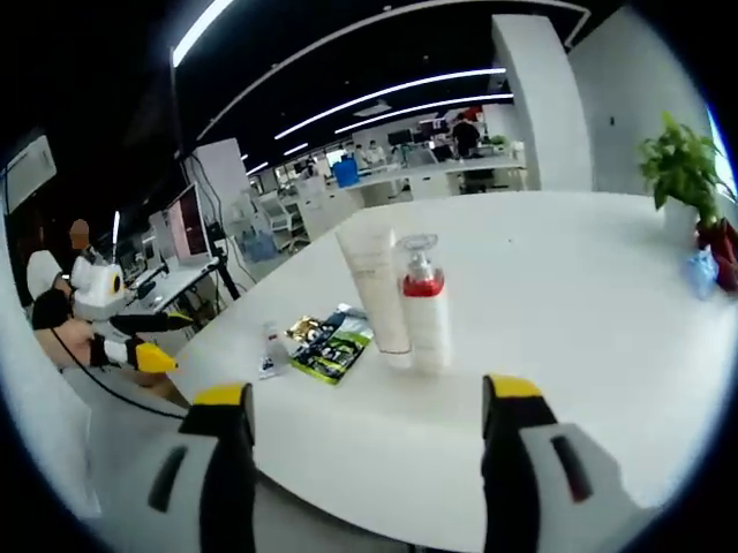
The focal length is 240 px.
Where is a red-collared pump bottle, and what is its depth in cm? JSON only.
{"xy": [427, 313], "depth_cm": 22.5}
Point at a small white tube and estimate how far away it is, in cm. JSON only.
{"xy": [364, 244], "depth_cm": 22.7}
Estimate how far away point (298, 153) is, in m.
5.15
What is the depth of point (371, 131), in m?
5.20
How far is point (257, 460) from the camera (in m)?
0.20
